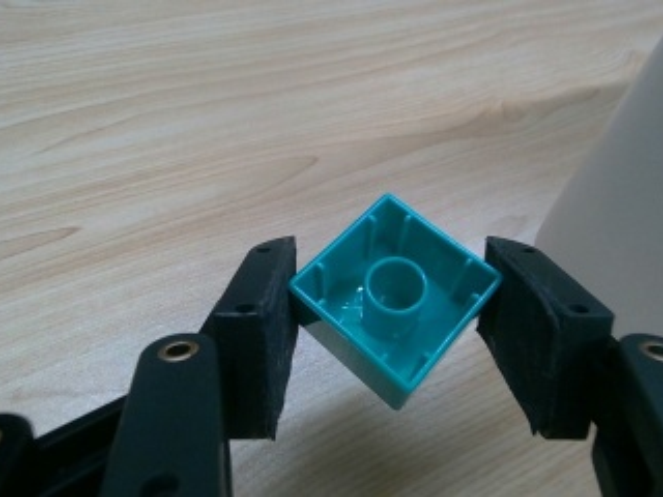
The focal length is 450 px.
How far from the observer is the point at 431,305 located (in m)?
0.10

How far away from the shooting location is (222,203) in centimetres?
18.1

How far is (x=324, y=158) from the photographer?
0.20 meters

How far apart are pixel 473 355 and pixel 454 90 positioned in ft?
0.47

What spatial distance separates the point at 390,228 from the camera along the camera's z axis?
0.10m

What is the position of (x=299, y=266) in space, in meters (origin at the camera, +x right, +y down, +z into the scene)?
(-0.012, 0.007, 0.167)

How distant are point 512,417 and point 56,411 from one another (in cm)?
13.9

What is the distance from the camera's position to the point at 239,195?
0.18 m

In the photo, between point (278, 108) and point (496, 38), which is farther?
point (496, 38)

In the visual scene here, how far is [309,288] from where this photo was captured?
0.308 ft

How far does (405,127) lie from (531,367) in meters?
0.15

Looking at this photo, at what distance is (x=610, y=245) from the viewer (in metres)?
0.11

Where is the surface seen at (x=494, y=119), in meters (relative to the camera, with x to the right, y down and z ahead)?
(0.080, -0.064, 0.219)

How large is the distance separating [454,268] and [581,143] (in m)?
0.16

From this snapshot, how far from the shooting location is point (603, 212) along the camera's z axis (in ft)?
0.36

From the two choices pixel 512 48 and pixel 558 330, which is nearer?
pixel 558 330

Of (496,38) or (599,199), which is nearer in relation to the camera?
(599,199)
